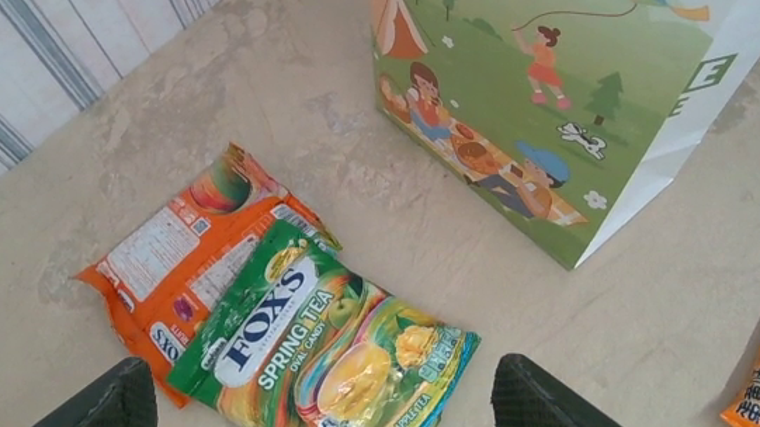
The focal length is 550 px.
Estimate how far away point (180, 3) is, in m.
0.567
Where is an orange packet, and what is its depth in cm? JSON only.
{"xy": [162, 280], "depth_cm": 39.7}
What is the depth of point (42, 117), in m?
0.521
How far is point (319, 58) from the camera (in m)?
0.526
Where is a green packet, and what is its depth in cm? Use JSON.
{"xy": [340, 375], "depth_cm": 33.3}
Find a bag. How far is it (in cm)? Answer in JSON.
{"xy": [571, 17], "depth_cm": 23.8}
